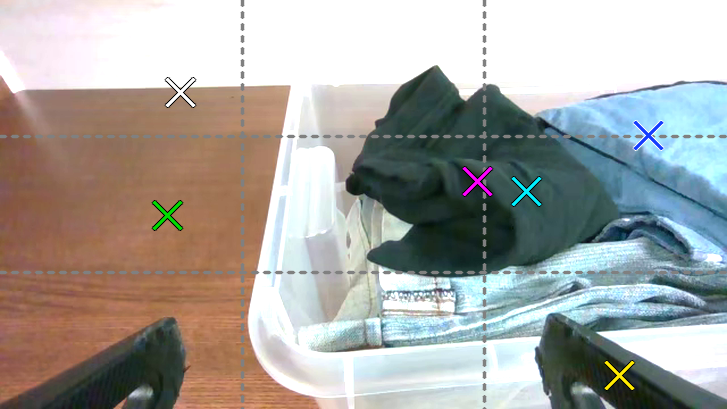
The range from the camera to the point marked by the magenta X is 17.0 cm.
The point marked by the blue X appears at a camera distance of 20.3 cm.
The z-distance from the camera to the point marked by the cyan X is 16.9 cm.
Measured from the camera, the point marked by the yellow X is 6.7 cm away.
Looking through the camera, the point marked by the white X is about 58.2 cm away.
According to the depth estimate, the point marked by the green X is 35.5 cm from the camera.
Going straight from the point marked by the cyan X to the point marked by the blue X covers 9.6 cm.
